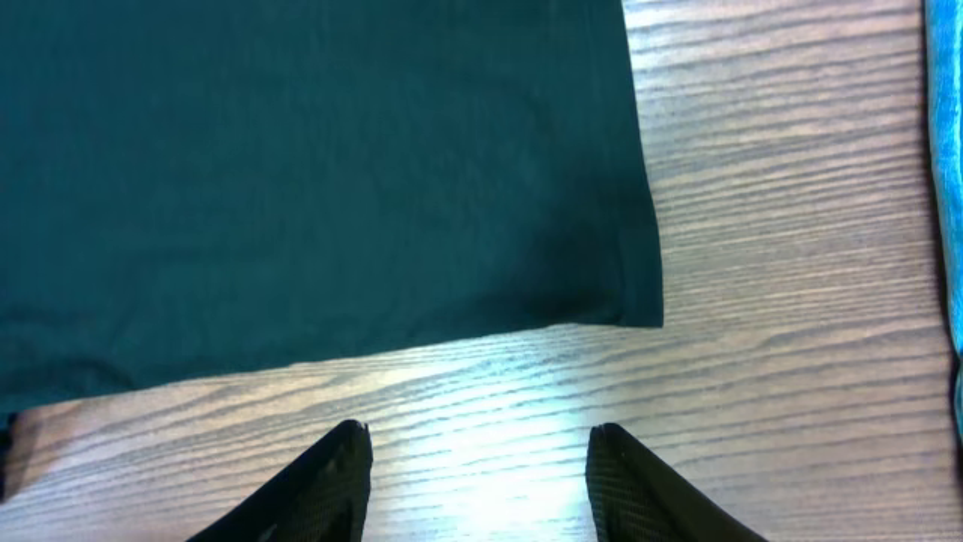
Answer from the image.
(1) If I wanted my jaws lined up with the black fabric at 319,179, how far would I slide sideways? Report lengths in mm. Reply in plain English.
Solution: The off-center distance of the black fabric at 319,179 from the gripper centerline is 84 mm to the left.
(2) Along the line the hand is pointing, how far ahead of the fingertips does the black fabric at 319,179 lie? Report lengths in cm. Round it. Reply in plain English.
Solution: The fingertips would draw level with the black fabric at 319,179 after a forward move of 18 cm.
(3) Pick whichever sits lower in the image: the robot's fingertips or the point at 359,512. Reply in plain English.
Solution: In the image, the point at 359,512 appears lower than the robot's fingertips.
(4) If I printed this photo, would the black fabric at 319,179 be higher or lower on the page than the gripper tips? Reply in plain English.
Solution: In the photo, the black fabric at 319,179 appears higher than the gripper tips.
